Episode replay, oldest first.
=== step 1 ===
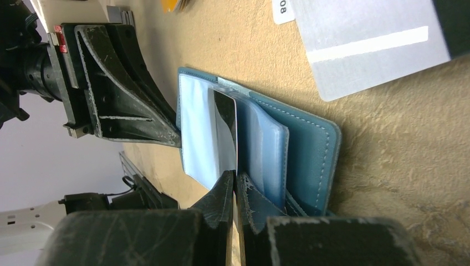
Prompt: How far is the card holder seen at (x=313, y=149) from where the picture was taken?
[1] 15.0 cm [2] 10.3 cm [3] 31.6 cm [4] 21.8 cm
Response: [2] 10.3 cm

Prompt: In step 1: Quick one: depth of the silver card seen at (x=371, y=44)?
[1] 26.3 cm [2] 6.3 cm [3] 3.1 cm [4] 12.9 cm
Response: [2] 6.3 cm

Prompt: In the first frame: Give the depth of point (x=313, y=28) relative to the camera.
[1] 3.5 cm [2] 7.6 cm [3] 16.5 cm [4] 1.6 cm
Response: [2] 7.6 cm

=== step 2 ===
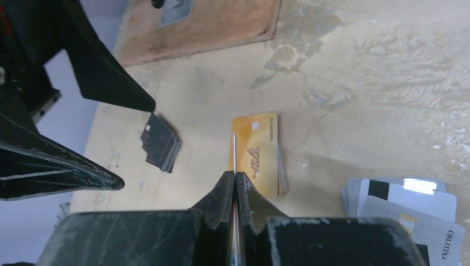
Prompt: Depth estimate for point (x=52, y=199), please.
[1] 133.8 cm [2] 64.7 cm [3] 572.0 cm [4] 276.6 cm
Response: [2] 64.7 cm

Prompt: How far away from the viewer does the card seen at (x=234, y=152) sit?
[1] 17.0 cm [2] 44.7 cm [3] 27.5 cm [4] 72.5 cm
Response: [3] 27.5 cm

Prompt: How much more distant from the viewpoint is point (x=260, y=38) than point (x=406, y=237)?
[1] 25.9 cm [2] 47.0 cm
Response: [1] 25.9 cm

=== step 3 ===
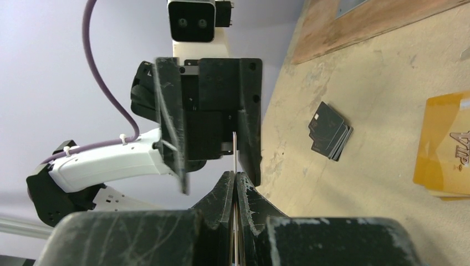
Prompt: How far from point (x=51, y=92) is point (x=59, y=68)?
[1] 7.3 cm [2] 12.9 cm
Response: [1] 7.3 cm

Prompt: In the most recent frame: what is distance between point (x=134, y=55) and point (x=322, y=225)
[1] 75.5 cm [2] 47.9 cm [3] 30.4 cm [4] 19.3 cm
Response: [1] 75.5 cm

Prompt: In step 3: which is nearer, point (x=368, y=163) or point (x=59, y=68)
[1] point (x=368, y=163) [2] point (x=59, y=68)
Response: [1] point (x=368, y=163)

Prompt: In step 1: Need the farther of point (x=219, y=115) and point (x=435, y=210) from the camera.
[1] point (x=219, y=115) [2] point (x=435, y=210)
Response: [1] point (x=219, y=115)

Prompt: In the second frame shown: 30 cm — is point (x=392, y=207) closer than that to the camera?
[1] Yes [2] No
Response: [1] Yes

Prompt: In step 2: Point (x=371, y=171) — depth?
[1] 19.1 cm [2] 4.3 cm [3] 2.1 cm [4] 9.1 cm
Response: [1] 19.1 cm

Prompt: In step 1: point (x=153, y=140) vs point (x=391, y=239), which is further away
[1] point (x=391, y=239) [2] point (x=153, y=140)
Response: [2] point (x=153, y=140)

